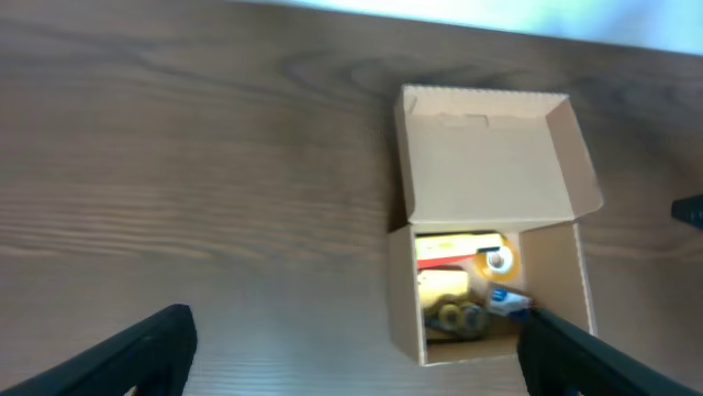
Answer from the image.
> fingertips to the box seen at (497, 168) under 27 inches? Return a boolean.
true
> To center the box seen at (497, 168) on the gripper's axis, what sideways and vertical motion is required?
6.3 inches right, 2.9 inches down
